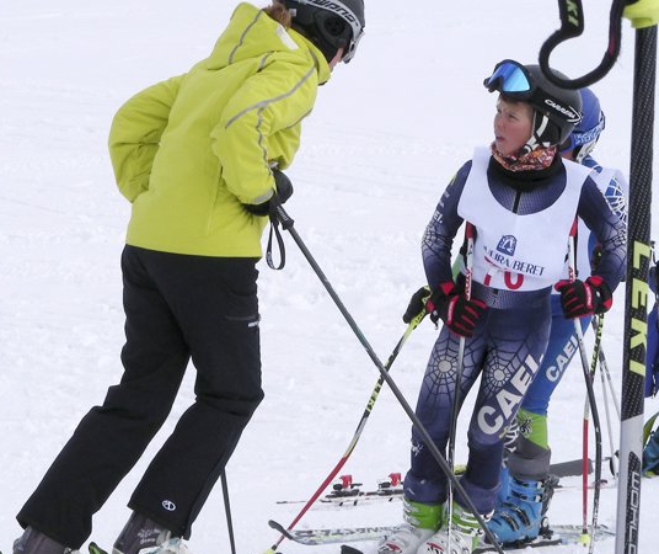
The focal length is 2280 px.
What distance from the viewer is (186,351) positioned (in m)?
8.20

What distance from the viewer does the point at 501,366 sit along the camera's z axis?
29.7 ft

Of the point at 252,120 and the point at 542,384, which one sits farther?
the point at 542,384

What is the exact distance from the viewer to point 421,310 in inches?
370

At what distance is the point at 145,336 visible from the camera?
803 cm

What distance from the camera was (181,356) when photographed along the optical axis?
8151 mm

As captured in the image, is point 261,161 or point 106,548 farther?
point 106,548

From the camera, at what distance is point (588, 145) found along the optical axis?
1006cm

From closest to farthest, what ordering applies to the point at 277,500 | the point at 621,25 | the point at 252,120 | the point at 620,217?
1. the point at 621,25
2. the point at 252,120
3. the point at 620,217
4. the point at 277,500

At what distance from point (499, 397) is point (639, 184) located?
3678 mm

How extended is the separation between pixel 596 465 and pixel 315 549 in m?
1.46

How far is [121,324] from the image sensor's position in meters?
16.7

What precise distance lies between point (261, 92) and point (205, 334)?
3.02 ft

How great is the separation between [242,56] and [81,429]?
1.40 m

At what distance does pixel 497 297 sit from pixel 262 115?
6.50 ft

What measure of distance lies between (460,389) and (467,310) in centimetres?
49

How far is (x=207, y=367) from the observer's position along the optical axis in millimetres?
7862

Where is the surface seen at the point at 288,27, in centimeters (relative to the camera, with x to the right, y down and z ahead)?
(-14, -87, 794)

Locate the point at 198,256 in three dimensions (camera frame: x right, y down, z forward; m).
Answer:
(-0.44, -0.07, 7.70)

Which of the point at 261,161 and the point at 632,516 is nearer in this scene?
the point at 632,516

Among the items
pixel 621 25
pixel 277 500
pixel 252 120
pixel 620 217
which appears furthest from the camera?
pixel 277 500

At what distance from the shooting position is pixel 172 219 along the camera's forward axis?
25.4 feet

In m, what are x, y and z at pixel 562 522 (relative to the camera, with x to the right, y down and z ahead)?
(1.13, 1.19, 11.08)
